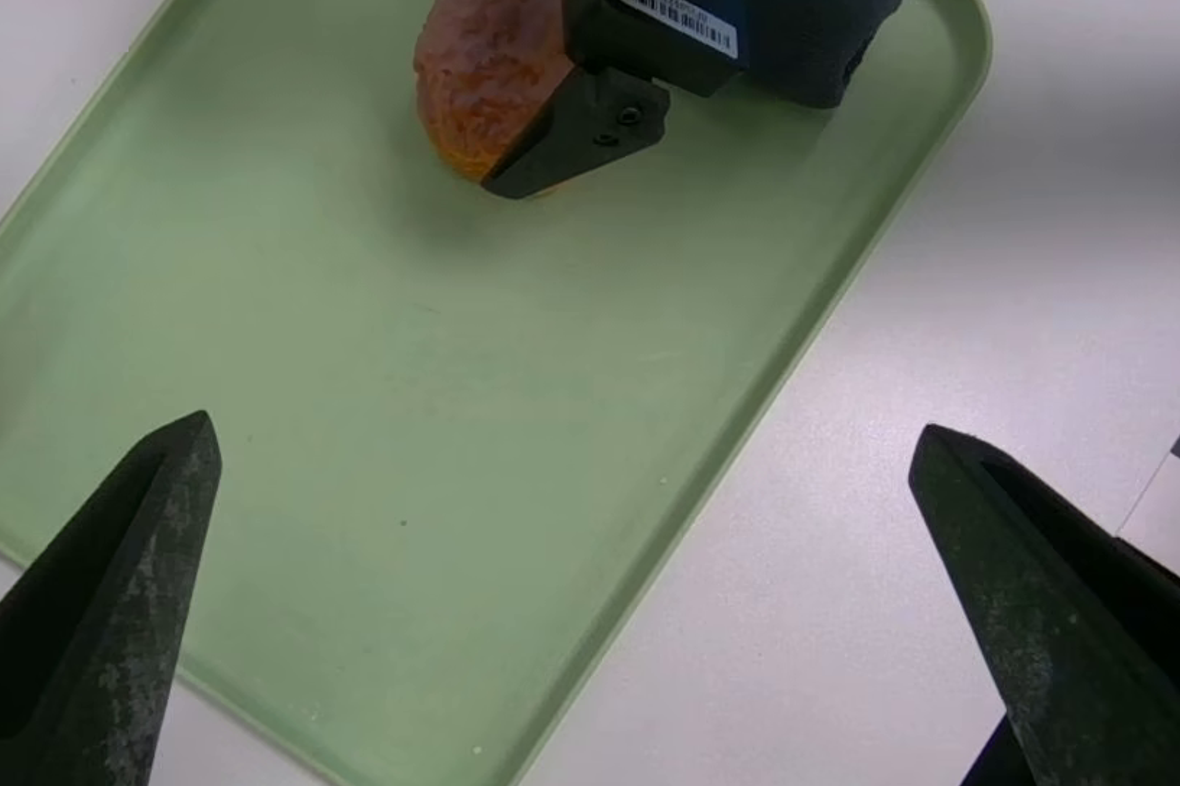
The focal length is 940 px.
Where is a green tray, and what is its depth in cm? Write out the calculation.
Location: (481, 369)
Opposite edges: (142, 37), (739, 442)
Apparent size = √((739 − 142)² + (442 − 37)²) = 721 px
True size ≈ 27.4 cm
Distance = focal length × true size ÷ apparent size = 940 × 27.4 ÷ 721 = 35.7 cm
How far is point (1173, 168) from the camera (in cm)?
36.3
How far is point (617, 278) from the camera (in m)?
0.354
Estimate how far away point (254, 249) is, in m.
0.352
